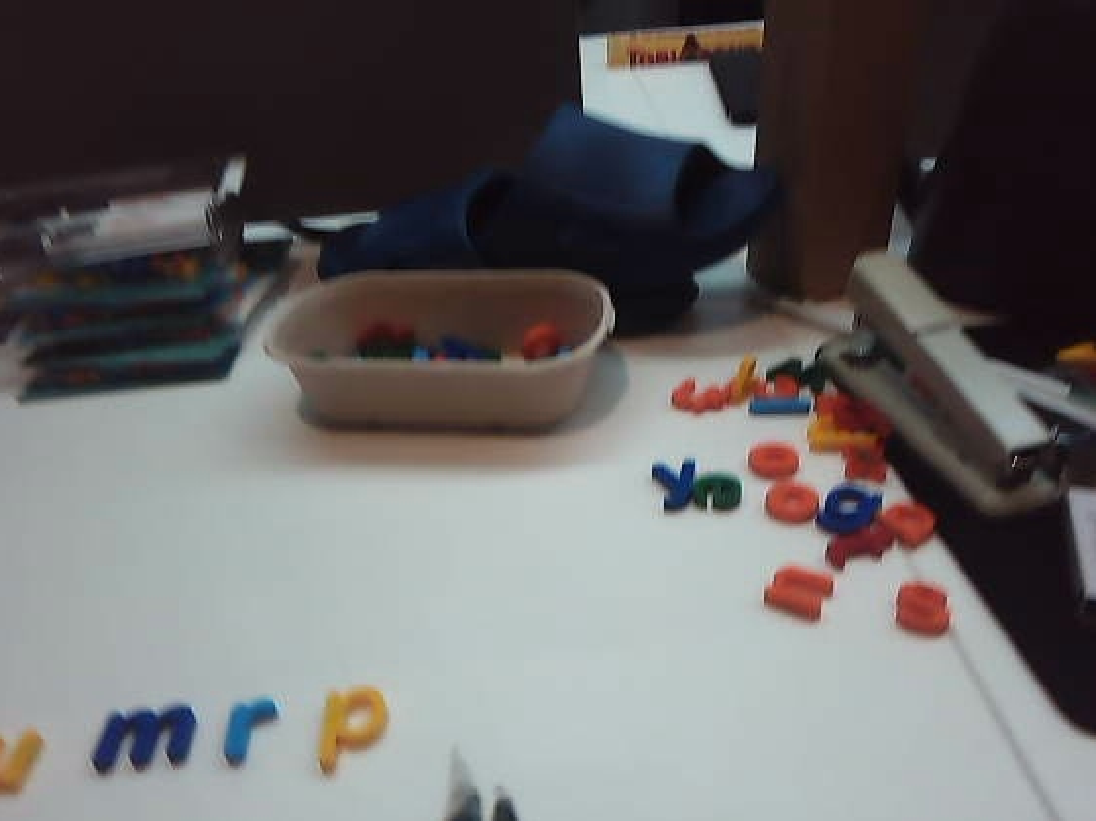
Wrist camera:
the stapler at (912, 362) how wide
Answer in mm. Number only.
52
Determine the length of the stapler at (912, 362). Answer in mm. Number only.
144
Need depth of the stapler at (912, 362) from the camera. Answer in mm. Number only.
437
